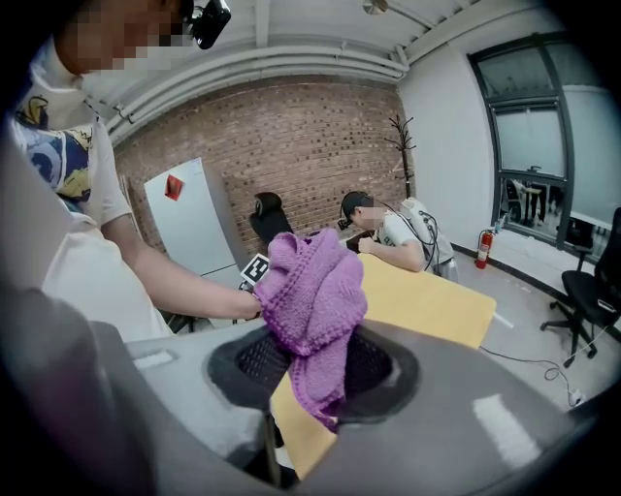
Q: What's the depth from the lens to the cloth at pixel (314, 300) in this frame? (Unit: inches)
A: 3.2
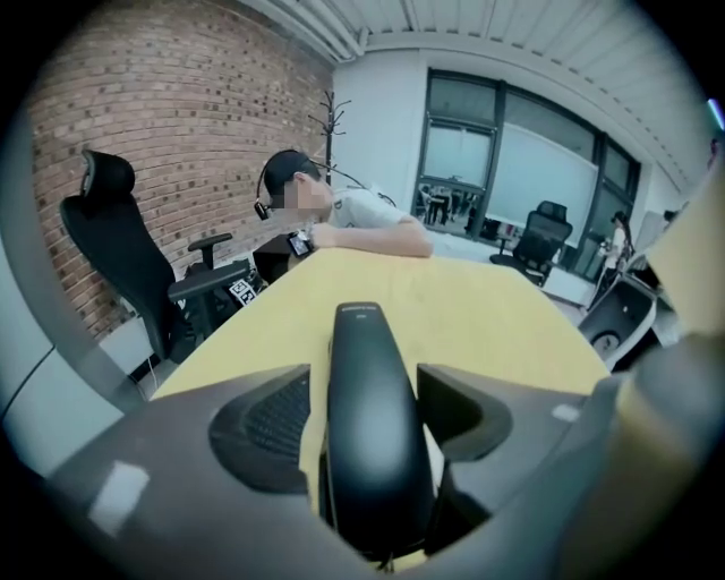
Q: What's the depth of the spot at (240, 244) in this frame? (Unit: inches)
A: 47.3
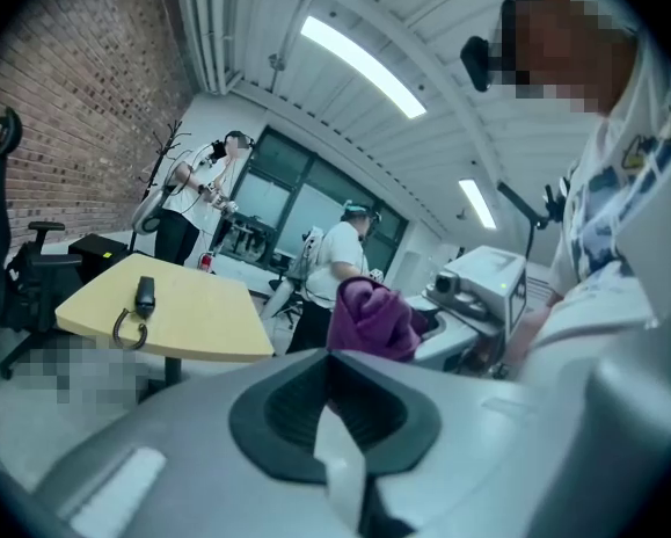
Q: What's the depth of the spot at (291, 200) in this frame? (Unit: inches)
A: 103.6
